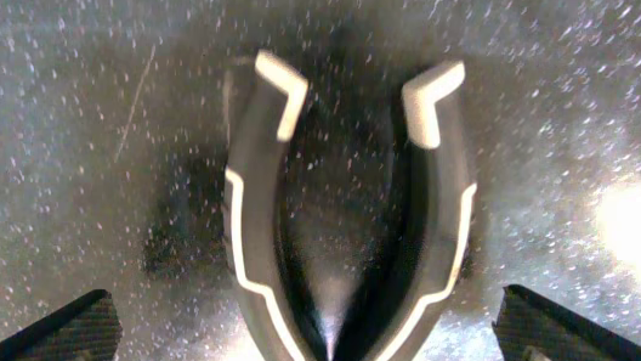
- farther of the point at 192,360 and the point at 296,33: the point at 192,360
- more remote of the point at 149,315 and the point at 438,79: the point at 149,315
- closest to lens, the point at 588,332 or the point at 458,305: the point at 588,332
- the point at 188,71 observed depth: 9.2 cm
